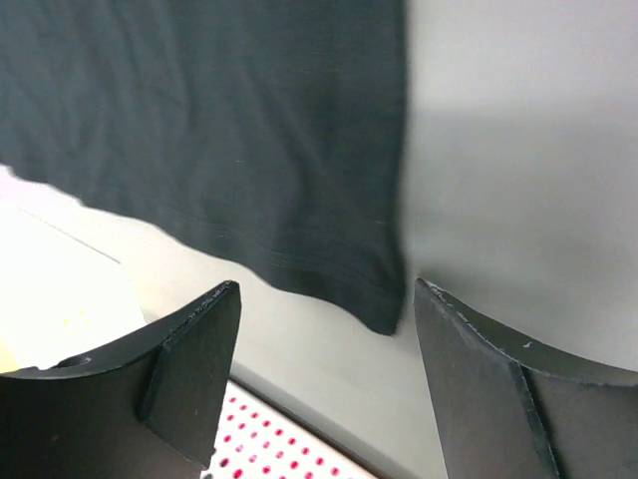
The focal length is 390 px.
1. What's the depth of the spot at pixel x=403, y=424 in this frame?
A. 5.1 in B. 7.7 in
B
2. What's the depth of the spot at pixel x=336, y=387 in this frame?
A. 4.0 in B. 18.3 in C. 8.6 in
C
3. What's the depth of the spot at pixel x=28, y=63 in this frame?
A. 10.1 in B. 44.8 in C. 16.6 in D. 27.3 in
A
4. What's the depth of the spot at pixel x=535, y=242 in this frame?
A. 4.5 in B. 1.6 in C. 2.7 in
A
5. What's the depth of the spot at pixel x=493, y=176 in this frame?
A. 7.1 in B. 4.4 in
B
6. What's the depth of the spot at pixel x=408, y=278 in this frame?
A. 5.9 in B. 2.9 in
A
